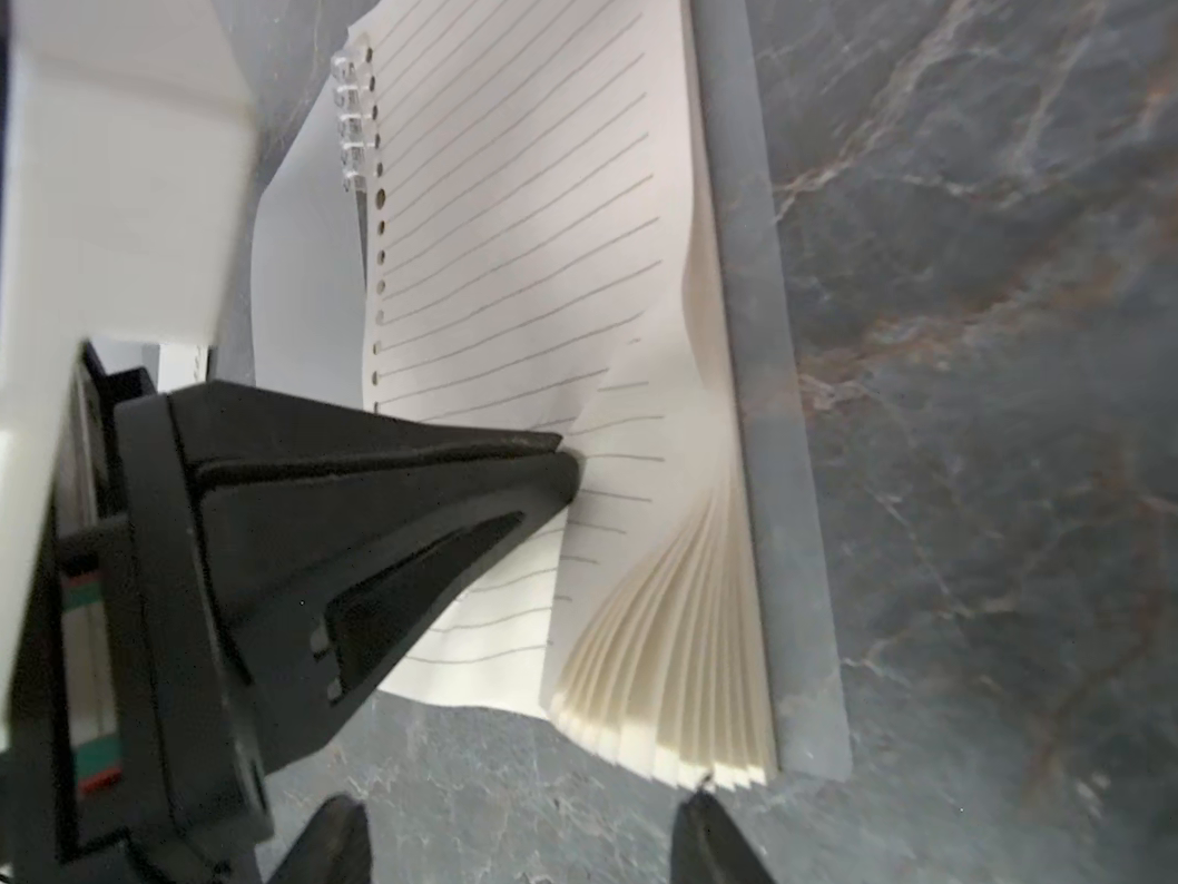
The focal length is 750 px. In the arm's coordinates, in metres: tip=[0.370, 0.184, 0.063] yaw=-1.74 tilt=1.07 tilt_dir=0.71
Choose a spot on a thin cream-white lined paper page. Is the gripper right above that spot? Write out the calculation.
Thin cream-white lined paper page: at (537, 288)
Going straight down, the gripper lands at: (778, 756)
Offset right in the picture: about -0.063 m
Offset up in the picture: about 0.089 m
Picture right, in the arm's axes = (cos(yaw), sin(yaw)) = (cos(-1.74), sin(-1.74)) = (-0.168, -0.986)
Picture up, in the arm's axes = (-sin(yaw), cos(yaw)) = (0.986, -0.168)
Move = offset right * picture right + offset up * picture up = -0.063 * (-0.168, -0.986) + 0.089 * (0.986, -0.168) = (0.098, 0.047) m
Goal = tip + move = (0.370, 0.184) + (0.098, 0.047) = (0.468, 0.231) m
Length of the move = sqrt(0.098^2 + 0.047^2) = 0.109 m
Lined up (within 0.02 m)? 0.109 >= 0.02, so no
